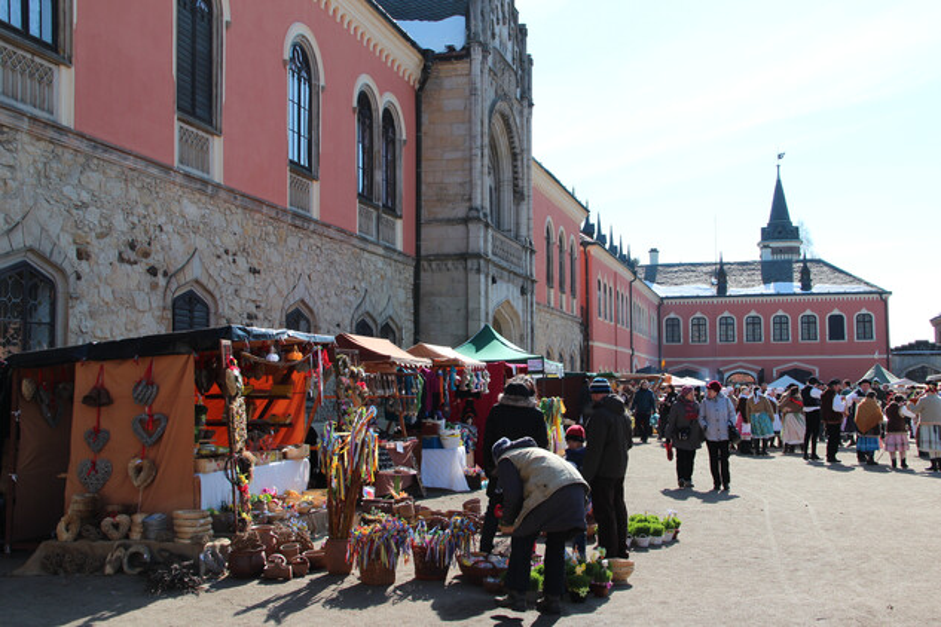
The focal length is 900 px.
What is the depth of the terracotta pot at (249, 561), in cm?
752.0
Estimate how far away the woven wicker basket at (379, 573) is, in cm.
726.6
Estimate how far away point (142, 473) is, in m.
8.023
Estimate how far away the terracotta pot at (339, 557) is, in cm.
761.3
